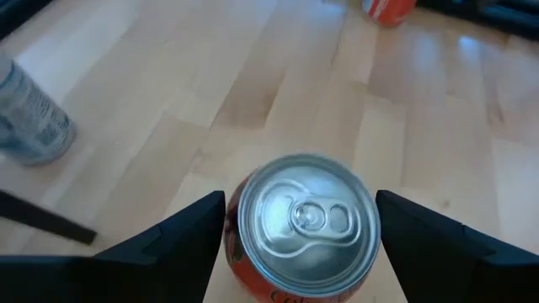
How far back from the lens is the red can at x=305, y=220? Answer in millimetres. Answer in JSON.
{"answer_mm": 95}
